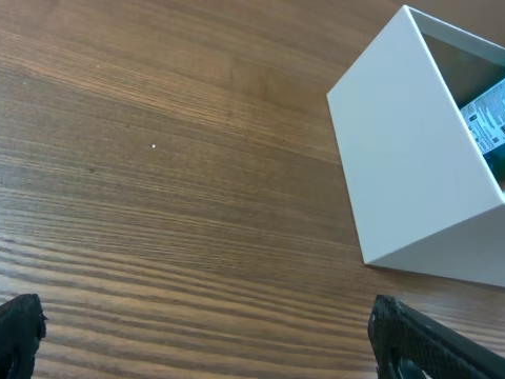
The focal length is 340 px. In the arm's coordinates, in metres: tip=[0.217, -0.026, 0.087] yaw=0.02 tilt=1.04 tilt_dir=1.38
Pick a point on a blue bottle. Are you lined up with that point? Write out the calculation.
Blue bottle: at (503, 115)
Where the gripper would land if lowered straight down: (141, 351)
Error right in the picture: about 0.290 m
Error up in the picture: about 0.195 m
Picture right, in the arm's axes = (cos(yaw), sin(yaw)) = (cos(0.02), sin(0.02)) = (1.000, 0.020)
Picture up, in the arm's axes = (-sin(yaw), cos(yaw)) = (-0.020, 1.000)
Move = error right * picture right + error up * picture up = 0.290 * (1.000, 0.020) + 0.195 * (-0.020, 1.000) = (0.286, 0.201) m
Goal = tip + move = (0.217, -0.026) + (0.286, 0.201) = (0.503, 0.175) m
Distance to move = sqrt(0.286^2 + 0.201^2) = 0.350 m
Lined up (within 0.02 m)? 0.350 >= 0.02, so no
